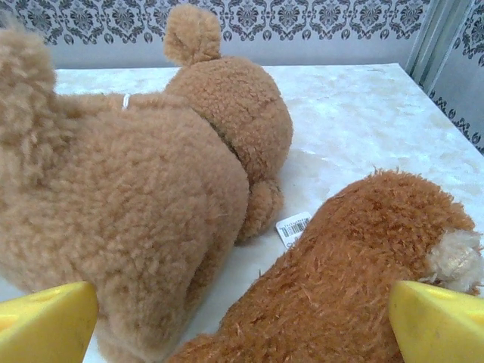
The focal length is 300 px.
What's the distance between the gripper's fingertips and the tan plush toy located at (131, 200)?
The tan plush toy located at (131, 200) is 2 inches away.

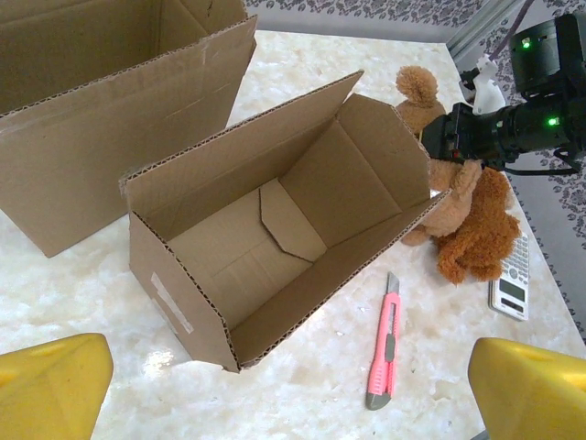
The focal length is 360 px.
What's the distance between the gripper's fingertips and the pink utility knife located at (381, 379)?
The pink utility knife located at (381, 379) is 17 inches away.

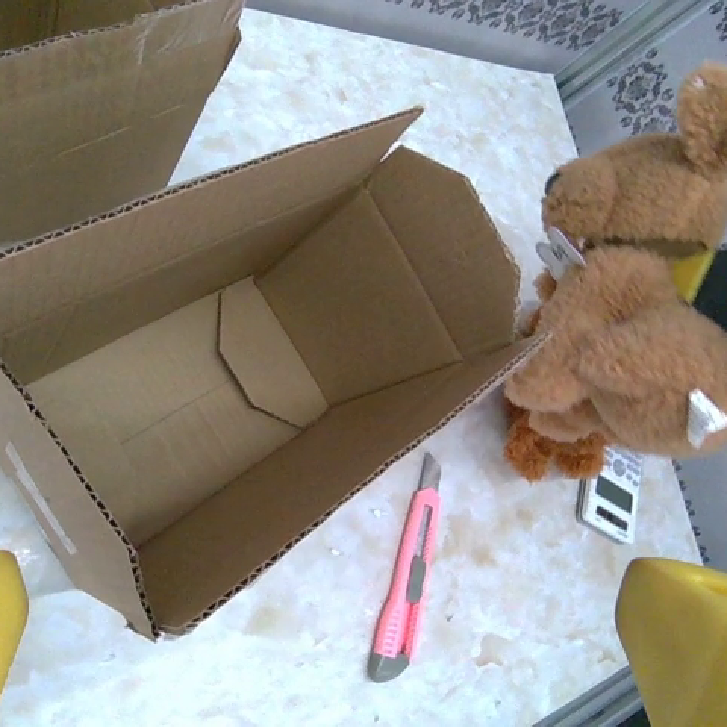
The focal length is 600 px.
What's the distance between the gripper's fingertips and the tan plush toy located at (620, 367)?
The tan plush toy located at (620, 367) is 13 inches away.

